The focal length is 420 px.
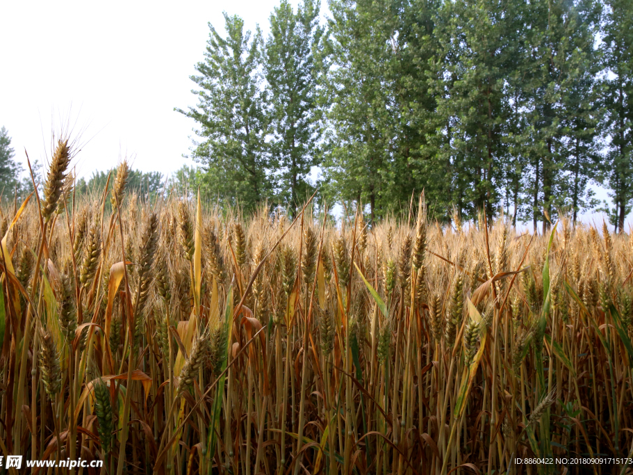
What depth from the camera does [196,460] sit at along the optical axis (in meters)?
1.55

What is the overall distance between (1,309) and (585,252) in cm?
355

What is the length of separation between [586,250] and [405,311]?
230 centimetres

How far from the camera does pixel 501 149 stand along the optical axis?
22.6 metres

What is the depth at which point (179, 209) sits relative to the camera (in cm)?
142

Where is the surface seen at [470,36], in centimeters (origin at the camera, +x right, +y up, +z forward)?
(756, 989, 2077)

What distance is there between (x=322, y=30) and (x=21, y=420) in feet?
104

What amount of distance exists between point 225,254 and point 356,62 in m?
22.3

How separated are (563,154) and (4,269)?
997 inches

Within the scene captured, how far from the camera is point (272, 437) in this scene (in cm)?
174

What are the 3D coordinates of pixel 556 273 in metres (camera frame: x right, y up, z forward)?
(1.11, -0.17, 1.95)

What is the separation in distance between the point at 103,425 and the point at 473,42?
2304cm

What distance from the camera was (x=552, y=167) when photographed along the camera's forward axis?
66.0 feet

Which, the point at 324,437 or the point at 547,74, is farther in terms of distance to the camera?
the point at 547,74

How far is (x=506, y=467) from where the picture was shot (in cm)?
164

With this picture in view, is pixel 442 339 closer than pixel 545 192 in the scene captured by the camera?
Yes

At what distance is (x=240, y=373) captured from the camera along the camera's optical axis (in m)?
1.60

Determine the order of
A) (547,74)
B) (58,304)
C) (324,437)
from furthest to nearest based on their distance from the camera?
(547,74)
(324,437)
(58,304)

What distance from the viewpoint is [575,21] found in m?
20.9

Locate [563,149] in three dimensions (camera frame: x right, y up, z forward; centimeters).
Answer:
(1276, 453, 2187)

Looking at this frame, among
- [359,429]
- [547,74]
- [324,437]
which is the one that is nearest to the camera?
[324,437]

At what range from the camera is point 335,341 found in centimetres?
167

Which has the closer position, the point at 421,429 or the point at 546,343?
the point at 421,429
